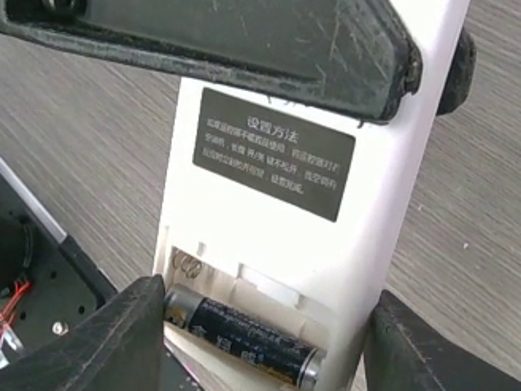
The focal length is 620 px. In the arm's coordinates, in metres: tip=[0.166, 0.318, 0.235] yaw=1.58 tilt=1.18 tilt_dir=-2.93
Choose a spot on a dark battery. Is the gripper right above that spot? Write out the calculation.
Dark battery: at (285, 358)
Where the gripper would land: (264, 298)
Offset right in the image ≈ 0.012 m
Offset up in the image ≈ -0.015 m
Image right, in the arm's axes = (cos(yaw), sin(yaw)) = (cos(1.58), sin(1.58)) = (-0.009, 1.000)
Image up, in the arm's axes = (-sin(yaw), cos(yaw)) = (-1.000, -0.009)
Move = offset right × image right + offset up × image up = 0.012 × (-0.009, 1.000) + (-0.015) × (-1.000, -0.009) = (0.015, 0.012) m
Goal = tip + move = (0.166, 0.318) + (0.015, 0.012) = (0.181, 0.330) m
Distance to move = √(0.015² + 0.012²) = 0.019 m
Lined up (within 0.02 m)? 0.019 < 0.02, so yes
